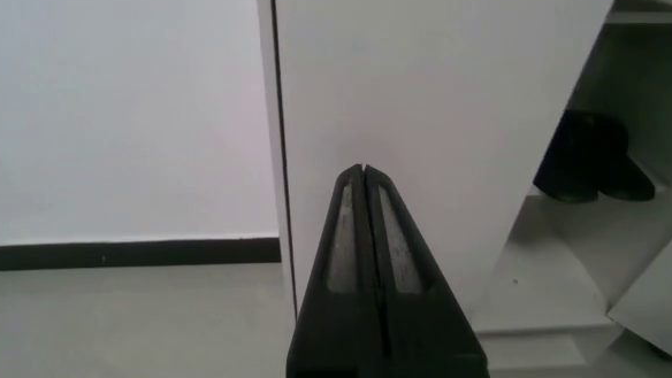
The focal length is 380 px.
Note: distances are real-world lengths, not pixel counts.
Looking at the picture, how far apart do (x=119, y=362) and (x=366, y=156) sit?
24.67 inches

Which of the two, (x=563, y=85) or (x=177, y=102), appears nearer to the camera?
(x=563, y=85)

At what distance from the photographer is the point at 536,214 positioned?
74.6 cm

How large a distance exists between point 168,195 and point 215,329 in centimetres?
26.8

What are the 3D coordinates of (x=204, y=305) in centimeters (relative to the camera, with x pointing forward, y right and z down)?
(74.4, -26.3, 23.2)

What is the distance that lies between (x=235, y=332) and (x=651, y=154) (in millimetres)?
727

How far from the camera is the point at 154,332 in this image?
699mm

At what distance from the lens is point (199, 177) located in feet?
2.250

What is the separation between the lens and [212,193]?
0.710 meters

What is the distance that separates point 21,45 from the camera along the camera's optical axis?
0.526 meters

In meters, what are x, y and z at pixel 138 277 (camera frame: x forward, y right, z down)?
(0.782, -0.415, 0.186)

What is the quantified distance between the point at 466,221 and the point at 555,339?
453mm

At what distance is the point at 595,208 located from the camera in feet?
2.054

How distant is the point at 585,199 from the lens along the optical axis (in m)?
0.453

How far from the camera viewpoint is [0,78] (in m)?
0.552

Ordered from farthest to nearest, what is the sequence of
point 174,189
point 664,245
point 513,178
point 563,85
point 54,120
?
point 174,189
point 54,120
point 664,245
point 513,178
point 563,85

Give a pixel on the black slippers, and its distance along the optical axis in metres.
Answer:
(593,161), 0.504 metres

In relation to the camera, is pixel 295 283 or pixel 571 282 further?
pixel 571 282
